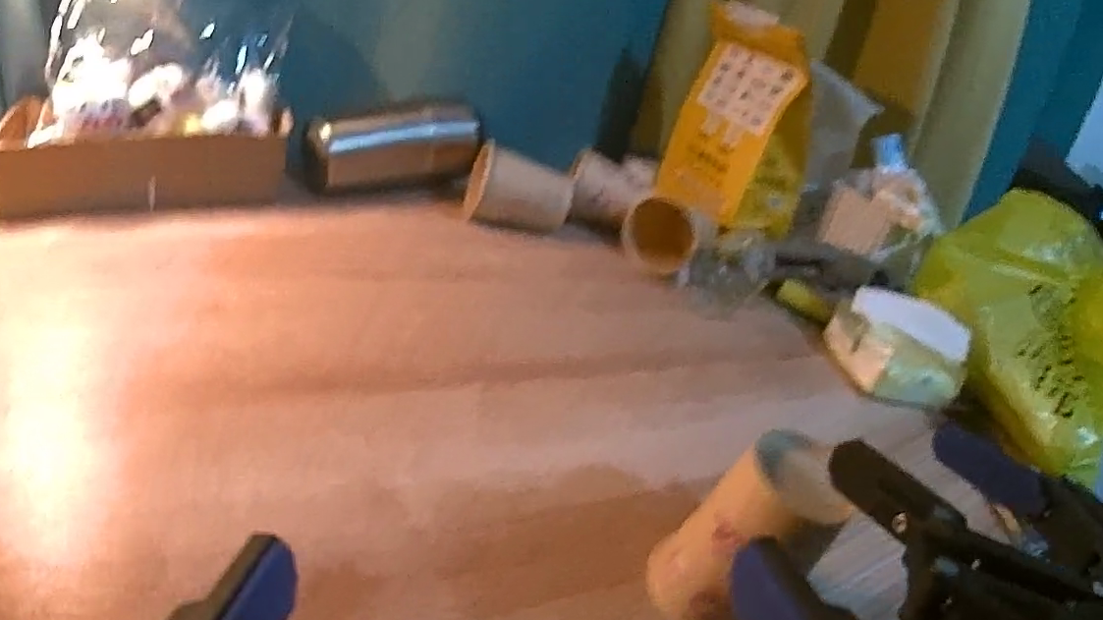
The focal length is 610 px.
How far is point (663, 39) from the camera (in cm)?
62.7
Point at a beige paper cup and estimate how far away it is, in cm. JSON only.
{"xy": [514, 190], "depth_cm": 49.1}
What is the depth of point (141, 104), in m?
0.36
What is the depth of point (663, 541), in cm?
28.5
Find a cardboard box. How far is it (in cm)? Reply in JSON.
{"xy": [127, 172], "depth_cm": 37.3}
